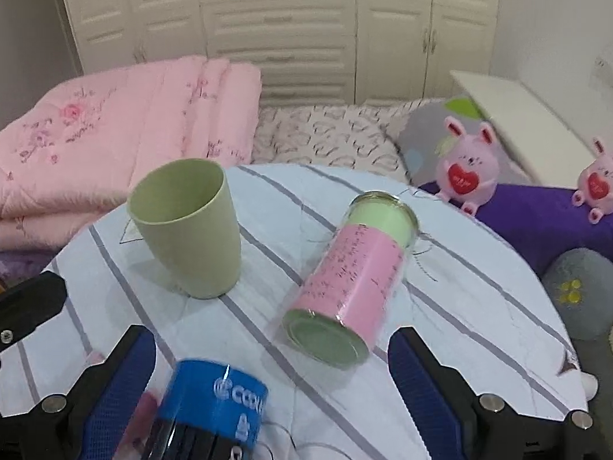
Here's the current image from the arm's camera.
Which would survive longer if the image were gradually cropped from the left: the pink-green can @ x=349, y=282 or the blue can @ x=201, y=450?
Options: the blue can | the pink-green can
the pink-green can
From the camera's view, would pushing the blue can @ x=201, y=450 on its left side make it slide toward the pink-green can @ x=349, y=282?
Options: no | yes
yes
